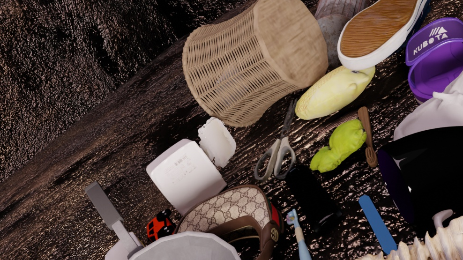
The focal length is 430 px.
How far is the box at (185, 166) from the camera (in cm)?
75.7
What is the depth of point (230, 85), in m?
1.111
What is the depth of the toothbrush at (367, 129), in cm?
63.0
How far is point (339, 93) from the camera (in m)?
0.736
